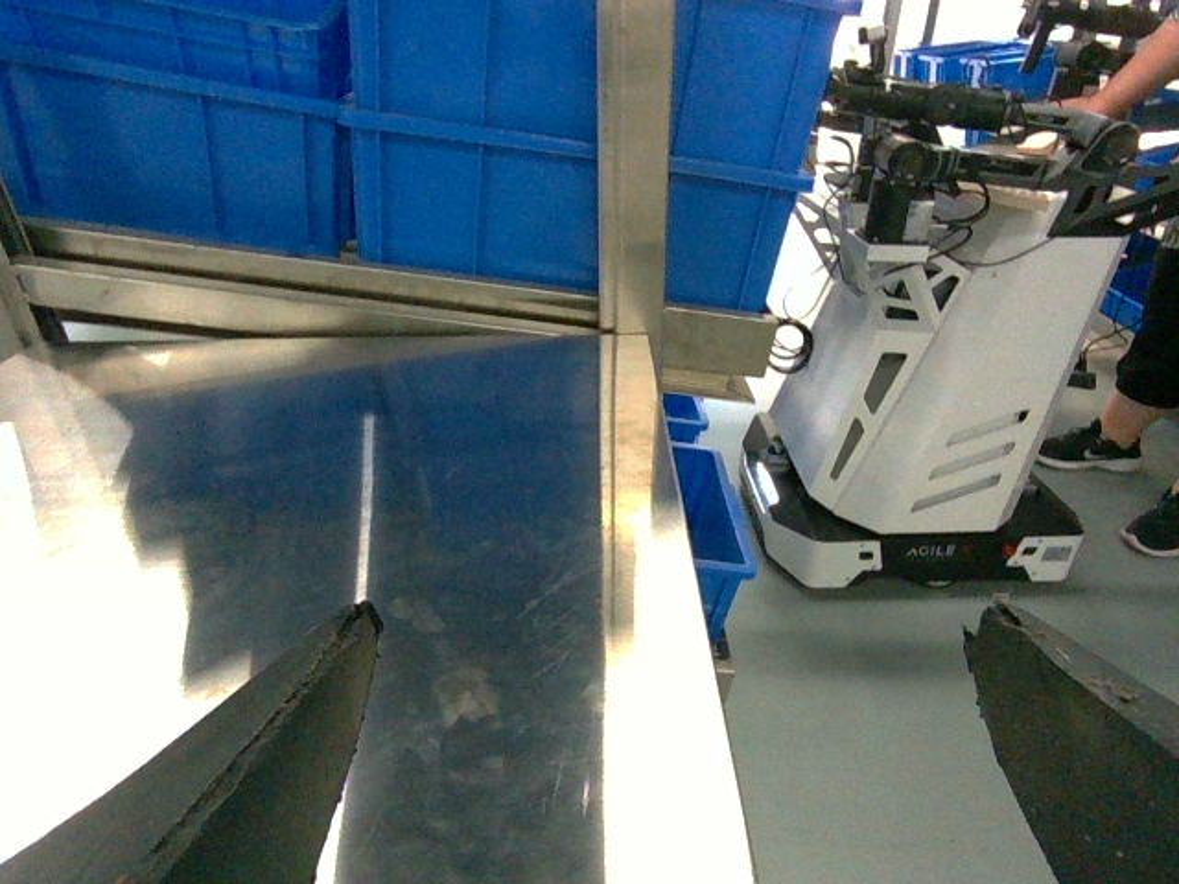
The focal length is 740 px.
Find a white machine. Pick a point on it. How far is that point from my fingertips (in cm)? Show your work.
Where the fingertips would meet: at (666, 625), depth ≈ 10.1 cm
White machine: at (887, 465), depth ≈ 147.1 cm
Forward = object depth − fingertip depth = 147.1 − 10.1 = 137.0 cm
Right of the fingertips ≈ 56.3 cm
Down from the fingertips ≈ -1.0 cm
Straight-line distance = √(forward² + right² + down²) = √(137.0² + 56.3² + (-1.0)²) = 148.1 cm
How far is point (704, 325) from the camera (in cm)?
79.6
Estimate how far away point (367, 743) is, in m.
0.325
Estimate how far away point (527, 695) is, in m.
0.350
